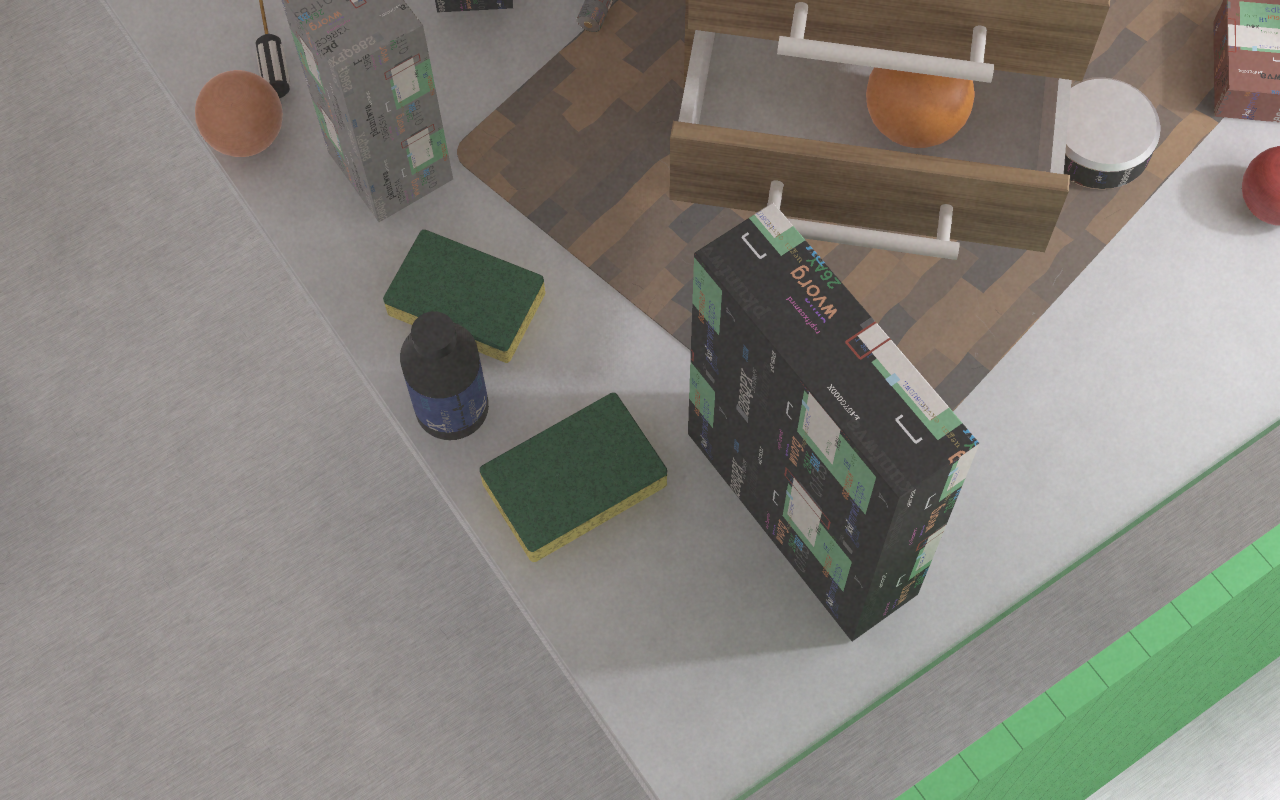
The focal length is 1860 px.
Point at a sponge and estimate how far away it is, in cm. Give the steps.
Position in the image: (466, 292)
Edge pixels: (399, 268), (530, 321)
Size in pixels = sqrt((530 - 399)^2 + (321 - 268)^2) = 141 px
Actual size: about 10.8 cm
Distance = focal length * actual size / size in pixels = 1860 * 10.8 / 141 = 142.5 cm
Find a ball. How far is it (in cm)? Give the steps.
Position in the image: (238, 113)
Edge pixels: (195, 113), (282, 113)
Size in pixels = 282 - 195 = 87 px
Actual size: about 6.5 cm
Distance = focal length * actual size / size in pixels = 1860 * 6.5 / 87 = 139.0 cm
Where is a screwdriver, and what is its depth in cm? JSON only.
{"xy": [272, 59], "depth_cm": 147.7}
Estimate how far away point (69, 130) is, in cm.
250.3
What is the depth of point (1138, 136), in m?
1.422
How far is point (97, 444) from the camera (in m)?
2.315
